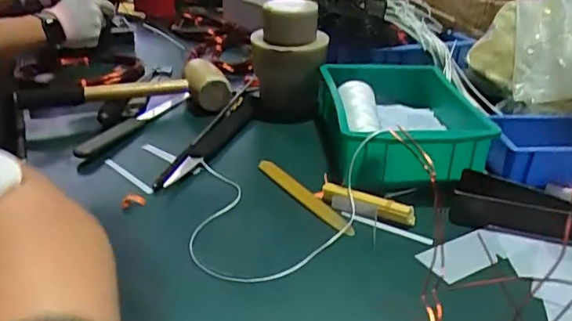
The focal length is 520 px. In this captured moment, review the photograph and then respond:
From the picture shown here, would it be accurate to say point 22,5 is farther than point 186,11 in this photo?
No

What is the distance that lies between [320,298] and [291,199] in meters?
0.134

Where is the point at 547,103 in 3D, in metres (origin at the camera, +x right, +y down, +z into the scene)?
(0.326, -0.071, 0.645)

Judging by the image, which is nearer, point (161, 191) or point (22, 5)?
point (161, 191)

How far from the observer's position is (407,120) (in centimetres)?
69.2

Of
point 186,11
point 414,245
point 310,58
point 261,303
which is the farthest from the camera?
point 186,11

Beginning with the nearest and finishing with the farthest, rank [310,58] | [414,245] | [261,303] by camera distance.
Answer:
1. [261,303]
2. [414,245]
3. [310,58]

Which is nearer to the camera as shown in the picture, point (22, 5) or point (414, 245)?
point (414, 245)

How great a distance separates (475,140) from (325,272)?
21.8 centimetres

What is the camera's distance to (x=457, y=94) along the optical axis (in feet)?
2.336

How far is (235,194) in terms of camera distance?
0.561 metres

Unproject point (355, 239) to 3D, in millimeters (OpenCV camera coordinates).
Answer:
(67, 76, 497)

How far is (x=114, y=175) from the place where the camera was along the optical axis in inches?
23.16

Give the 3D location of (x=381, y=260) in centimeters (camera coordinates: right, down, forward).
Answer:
(9.1, 9.5, 49.1)

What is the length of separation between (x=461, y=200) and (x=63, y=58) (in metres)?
0.724

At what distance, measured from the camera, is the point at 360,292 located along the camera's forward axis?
47.0cm

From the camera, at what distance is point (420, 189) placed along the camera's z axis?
1.875 ft

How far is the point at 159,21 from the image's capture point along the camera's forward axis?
1.055 meters

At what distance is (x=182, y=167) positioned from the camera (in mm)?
603

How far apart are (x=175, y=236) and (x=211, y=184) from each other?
0.364 ft

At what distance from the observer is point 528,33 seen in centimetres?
70.2

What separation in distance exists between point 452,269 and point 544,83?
0.300 metres

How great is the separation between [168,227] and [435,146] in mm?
281
